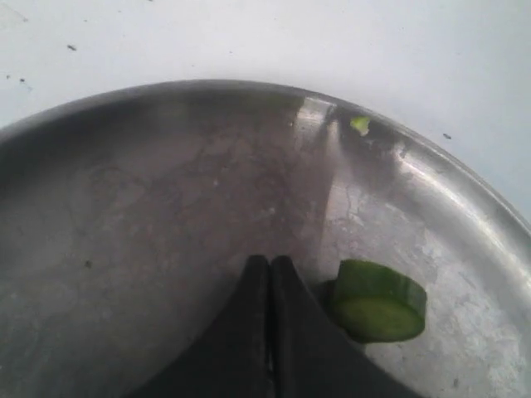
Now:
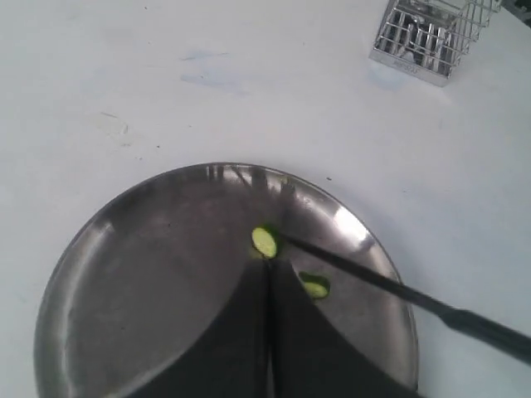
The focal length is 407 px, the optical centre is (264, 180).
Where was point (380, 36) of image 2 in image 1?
out of view
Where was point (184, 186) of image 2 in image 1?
[129, 135]
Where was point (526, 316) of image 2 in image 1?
out of view
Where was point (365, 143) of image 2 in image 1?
[469, 37]
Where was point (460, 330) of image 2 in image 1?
out of view
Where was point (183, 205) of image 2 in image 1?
[130, 187]
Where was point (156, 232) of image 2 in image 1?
[55, 277]
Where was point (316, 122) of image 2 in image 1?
out of view
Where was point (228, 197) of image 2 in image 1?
[242, 161]
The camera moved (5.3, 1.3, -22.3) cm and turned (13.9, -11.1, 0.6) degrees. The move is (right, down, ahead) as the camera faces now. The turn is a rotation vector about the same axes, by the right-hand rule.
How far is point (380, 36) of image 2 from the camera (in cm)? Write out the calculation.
Match in image 1: out of view, so can't triangulate
Estimated depth ≈ 51.4 cm
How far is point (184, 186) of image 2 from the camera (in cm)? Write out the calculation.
Match in image 1: (129, 135)
Lens distortion: small
Without the rotation = (129, 135) rotated by (-13.9, 11.1, -0.6) degrees = (212, 235)
Parallax in y = 235 − 186 = 49 px
Pixels from centre = 235 − 180 = 55 px
Depth = (focal length × move down − pixels from centre × move ahead) / parallax = (407 × 1.3 − 55 × (-22.3)) / 49 = (529.1 − (-1226.5)) / 49 = 1755.6 / 49 = 35.8 cm
